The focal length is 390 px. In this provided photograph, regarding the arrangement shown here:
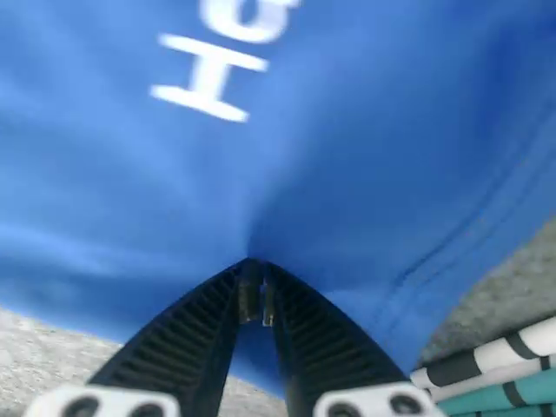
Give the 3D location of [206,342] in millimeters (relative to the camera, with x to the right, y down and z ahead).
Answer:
(-19, 32, 94)

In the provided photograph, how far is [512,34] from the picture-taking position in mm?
85

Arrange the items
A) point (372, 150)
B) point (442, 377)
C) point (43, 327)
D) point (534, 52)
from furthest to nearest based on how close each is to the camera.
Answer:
1. point (43, 327)
2. point (442, 377)
3. point (372, 150)
4. point (534, 52)

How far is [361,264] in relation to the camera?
0.131m

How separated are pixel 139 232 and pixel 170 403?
79 mm

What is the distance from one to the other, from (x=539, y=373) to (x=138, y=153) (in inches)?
5.92

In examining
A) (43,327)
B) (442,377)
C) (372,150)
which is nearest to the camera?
(372,150)

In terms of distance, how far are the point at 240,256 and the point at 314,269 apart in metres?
0.026

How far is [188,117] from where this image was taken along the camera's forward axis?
0.370 ft

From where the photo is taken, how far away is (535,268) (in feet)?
0.404

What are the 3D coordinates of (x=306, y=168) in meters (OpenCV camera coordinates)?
(0.006, -0.012, 0.115)

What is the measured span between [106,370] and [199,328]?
22 millimetres

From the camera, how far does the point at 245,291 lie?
116 mm

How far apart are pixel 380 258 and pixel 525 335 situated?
0.059 meters

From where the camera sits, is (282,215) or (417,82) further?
(282,215)

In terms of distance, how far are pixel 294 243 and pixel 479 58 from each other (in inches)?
2.92

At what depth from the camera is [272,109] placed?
108mm

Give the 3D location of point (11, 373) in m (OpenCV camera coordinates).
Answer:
(-0.156, 0.094, 0.221)

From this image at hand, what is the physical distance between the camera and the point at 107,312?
16.1 cm

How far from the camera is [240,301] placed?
116mm

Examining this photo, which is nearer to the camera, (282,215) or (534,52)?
(534,52)

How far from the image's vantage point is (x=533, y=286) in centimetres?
12.8

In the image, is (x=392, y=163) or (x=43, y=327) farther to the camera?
(x=43, y=327)
